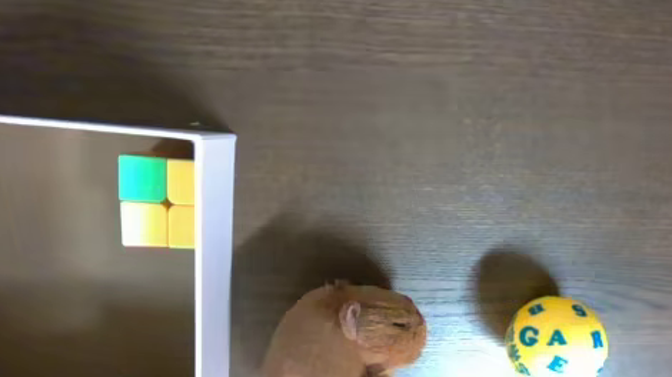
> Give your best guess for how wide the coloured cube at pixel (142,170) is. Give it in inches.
1.0 inches
